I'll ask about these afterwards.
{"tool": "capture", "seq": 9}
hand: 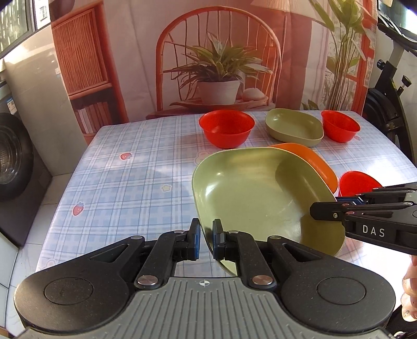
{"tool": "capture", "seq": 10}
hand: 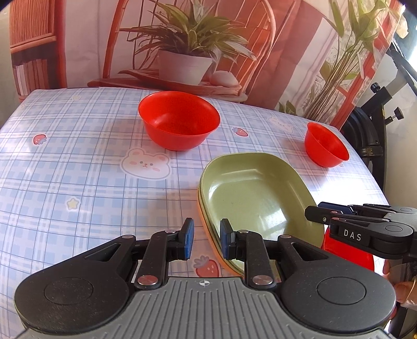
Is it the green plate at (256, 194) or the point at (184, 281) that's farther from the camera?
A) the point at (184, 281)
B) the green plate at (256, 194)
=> B) the green plate at (256, 194)
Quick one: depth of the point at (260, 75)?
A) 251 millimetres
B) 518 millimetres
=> B) 518 millimetres
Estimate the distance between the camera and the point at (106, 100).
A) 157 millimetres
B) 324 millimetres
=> B) 324 millimetres
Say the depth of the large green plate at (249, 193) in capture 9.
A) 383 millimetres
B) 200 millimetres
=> B) 200 millimetres
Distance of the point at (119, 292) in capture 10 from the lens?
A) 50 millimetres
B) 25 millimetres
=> A) 50 millimetres
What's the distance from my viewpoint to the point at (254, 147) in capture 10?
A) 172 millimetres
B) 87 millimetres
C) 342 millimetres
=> C) 342 millimetres
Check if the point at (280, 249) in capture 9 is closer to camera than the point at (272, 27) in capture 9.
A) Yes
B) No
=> A) Yes
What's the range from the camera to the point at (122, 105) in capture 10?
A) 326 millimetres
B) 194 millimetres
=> A) 326 millimetres
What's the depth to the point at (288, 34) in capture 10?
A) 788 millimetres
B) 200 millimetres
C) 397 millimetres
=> C) 397 millimetres
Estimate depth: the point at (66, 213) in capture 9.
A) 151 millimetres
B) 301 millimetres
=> B) 301 millimetres
